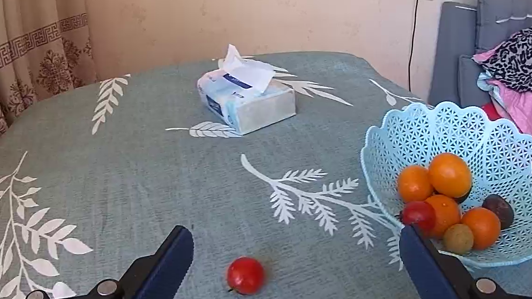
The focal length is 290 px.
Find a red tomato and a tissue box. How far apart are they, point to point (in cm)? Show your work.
Red tomato: pixel (246, 275), depth: about 18.5 cm
Tissue box: pixel (246, 109), depth: about 34.9 cm
Difference across the image: about 14.0 cm
Depth difference = 34.9 - 18.5 = 16.4 cm
Distance = sqrt(difference across the image^2 + depth difference^2) = sqrt(14.0^2 + 16.4^2) = 21.6 cm
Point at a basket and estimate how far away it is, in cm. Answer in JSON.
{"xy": [414, 134], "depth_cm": 31.5}
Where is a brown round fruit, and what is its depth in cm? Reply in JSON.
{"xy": [458, 237], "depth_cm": 19.1}
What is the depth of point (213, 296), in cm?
18.7
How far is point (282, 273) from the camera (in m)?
0.208
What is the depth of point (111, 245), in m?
0.214
